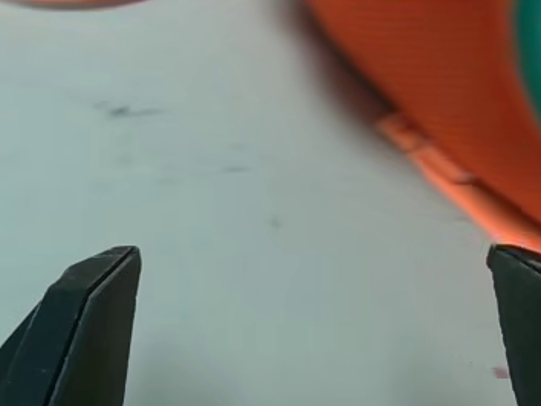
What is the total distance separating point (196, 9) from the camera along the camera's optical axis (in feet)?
0.90

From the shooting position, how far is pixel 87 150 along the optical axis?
208mm

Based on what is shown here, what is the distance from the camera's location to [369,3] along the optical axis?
231mm

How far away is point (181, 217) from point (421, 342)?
91 mm

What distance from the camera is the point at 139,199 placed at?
7.95 inches

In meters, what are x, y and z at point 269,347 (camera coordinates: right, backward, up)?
(0.000, -0.184, -0.044)

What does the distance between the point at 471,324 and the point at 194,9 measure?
177 millimetres

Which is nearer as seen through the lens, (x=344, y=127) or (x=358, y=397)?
(x=358, y=397)

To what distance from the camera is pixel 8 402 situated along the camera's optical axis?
75mm

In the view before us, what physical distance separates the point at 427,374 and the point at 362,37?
0.13 metres

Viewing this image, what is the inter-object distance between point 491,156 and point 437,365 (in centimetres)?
8.7

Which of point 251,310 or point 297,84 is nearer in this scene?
point 251,310

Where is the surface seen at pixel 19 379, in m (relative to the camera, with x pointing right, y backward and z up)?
(-0.033, -0.079, -0.023)

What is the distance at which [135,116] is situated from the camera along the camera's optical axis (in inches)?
8.82

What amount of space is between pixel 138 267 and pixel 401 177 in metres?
0.15

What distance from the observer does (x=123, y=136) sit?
21.6 cm

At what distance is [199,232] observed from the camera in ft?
0.66

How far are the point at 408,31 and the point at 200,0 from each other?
10.3 cm

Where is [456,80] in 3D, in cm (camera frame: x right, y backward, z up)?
(6.8, -22.4, 4.5)

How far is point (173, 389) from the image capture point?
0.17 meters

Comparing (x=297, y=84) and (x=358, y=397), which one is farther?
(x=297, y=84)
